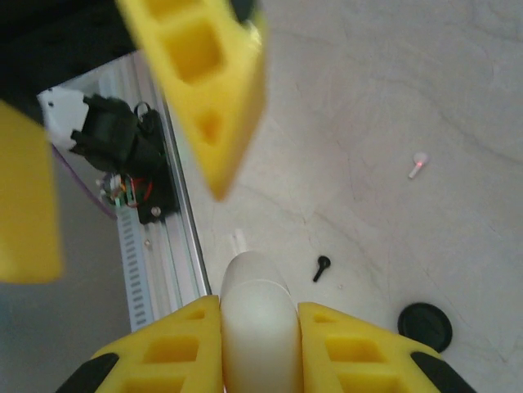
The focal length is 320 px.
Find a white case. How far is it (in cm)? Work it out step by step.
Position in the image: (253, 286)
Edge pixels: (222, 323), (299, 321)
Apparent size = sqrt((299 - 222)**2 + (323 - 321)**2) = 77 px
Physical size ~ 1.8 cm
Depth = focal length * physical size / apparent size = 320 * 1.8 / 77 = 7.5 cm
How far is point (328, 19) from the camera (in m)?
0.483
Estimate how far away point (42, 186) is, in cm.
8.1
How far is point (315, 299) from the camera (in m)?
0.377
